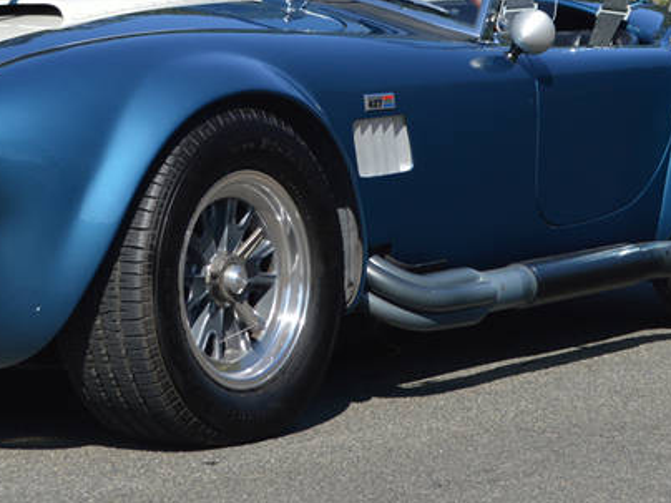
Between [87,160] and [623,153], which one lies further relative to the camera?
[623,153]

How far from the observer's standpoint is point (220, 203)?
4.14 meters

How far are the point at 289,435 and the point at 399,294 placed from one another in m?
0.47

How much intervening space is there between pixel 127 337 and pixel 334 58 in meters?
1.02

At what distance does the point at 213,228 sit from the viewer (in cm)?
415

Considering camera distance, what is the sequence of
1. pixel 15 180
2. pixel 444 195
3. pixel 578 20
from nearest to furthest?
pixel 15 180 < pixel 444 195 < pixel 578 20

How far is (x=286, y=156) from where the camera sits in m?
4.15

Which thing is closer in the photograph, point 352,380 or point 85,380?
point 85,380

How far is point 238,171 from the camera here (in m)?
4.07

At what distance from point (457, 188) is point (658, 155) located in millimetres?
1091

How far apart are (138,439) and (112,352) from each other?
33cm

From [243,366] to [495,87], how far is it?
1185 mm

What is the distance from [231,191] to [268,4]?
3.67ft

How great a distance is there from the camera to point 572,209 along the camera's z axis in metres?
5.12

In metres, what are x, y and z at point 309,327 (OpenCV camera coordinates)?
(-0.07, 0.19, 4.26)

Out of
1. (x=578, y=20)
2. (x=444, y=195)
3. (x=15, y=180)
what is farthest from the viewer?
(x=578, y=20)

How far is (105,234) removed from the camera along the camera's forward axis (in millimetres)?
3779

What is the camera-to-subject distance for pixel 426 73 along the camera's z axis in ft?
15.1

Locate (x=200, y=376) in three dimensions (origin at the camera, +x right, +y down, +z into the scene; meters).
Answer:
(-0.32, 0.30, 4.00)

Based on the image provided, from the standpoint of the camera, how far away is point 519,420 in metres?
4.54

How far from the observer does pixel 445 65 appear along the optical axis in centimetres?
468

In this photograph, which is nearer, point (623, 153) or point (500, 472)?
point (500, 472)

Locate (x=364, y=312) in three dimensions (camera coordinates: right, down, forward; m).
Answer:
(0.08, 0.16, 4.47)
